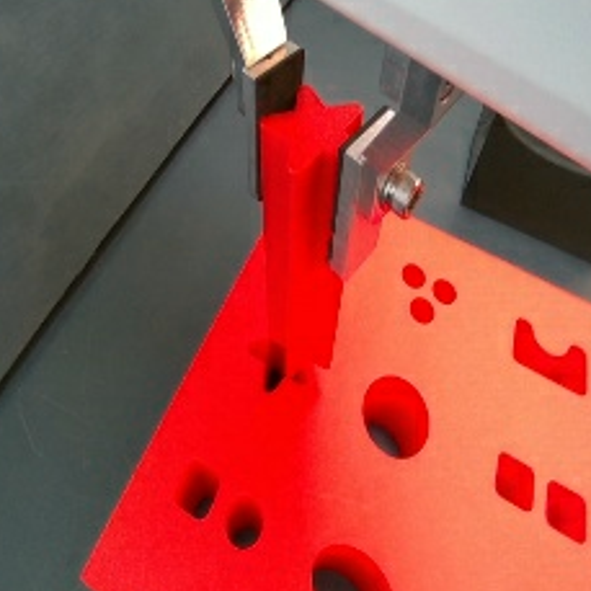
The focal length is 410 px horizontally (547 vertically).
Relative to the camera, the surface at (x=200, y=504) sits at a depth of 214 mm.
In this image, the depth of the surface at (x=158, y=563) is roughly 175 mm.
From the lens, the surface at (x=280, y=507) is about 190 mm away.
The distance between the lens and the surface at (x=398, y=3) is 72 mm.
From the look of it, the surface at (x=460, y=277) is 261 mm from the camera.
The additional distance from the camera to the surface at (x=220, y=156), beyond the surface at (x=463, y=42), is 299 mm.
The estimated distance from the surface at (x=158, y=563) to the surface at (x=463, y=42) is 184 mm.
